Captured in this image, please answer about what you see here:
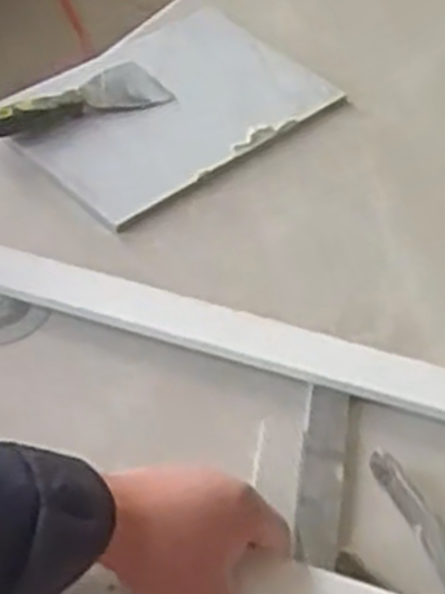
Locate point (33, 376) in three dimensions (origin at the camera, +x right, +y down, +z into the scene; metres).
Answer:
(-0.147, 0.061, 0.771)

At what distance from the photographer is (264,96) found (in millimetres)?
1014

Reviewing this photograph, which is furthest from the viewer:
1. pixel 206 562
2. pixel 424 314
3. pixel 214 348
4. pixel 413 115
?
pixel 413 115

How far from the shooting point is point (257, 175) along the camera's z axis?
0.942 meters

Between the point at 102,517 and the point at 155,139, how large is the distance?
0.491 metres

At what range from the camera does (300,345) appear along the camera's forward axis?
79.3 centimetres

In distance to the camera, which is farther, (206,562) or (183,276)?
(183,276)

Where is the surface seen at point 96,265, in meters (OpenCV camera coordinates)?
(-0.107, -0.027, 0.839)

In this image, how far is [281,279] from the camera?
84.6cm

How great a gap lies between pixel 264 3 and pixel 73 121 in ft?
1.072

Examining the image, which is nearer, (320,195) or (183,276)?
(183,276)

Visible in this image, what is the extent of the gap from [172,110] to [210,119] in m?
0.044

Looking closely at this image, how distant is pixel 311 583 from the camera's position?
620mm

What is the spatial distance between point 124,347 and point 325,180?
28.3 centimetres

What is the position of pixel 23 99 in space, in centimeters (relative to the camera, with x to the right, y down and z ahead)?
(-19.5, -19.4, 95.9)

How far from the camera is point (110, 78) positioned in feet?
3.275

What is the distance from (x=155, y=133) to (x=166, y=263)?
0.571 ft

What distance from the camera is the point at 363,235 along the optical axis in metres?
0.911

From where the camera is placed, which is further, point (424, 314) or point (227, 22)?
point (227, 22)

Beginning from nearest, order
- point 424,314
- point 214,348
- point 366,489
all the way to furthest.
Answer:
point 366,489 → point 214,348 → point 424,314

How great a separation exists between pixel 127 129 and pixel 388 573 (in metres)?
0.488

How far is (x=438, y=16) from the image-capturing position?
45.88 inches

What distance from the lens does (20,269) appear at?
82.1 cm
